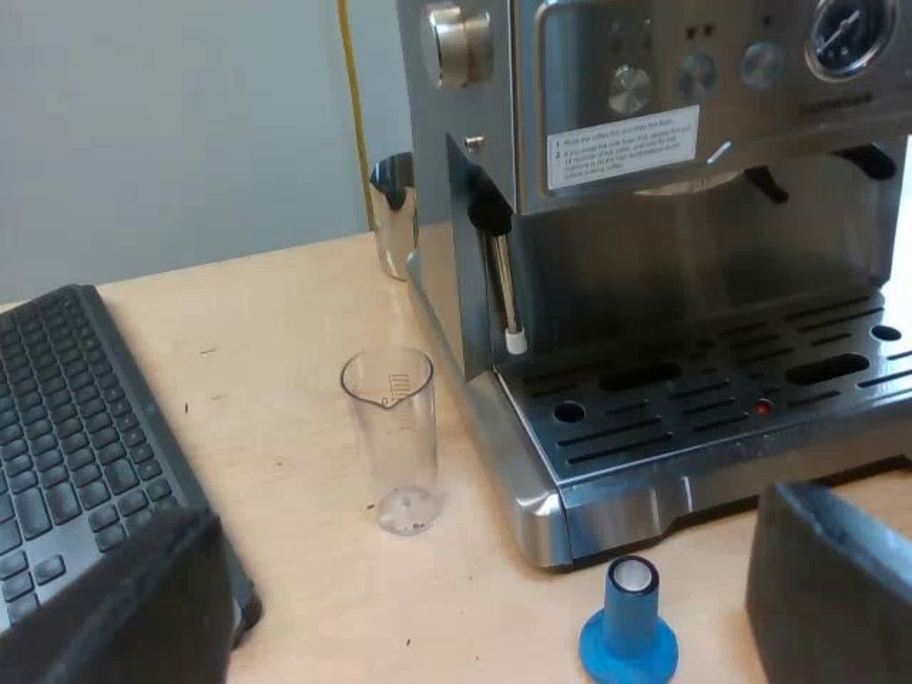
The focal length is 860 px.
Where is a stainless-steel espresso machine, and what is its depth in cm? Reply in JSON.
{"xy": [671, 270], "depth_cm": 56.4}
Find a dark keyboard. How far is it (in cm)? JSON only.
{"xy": [73, 428], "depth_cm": 61.0}
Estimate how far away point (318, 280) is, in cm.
77.5
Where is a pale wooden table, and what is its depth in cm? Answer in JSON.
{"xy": [285, 327], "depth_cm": 72.2}
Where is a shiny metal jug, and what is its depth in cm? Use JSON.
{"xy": [392, 213], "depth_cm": 73.2}
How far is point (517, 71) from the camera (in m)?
0.344
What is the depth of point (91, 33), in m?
1.226
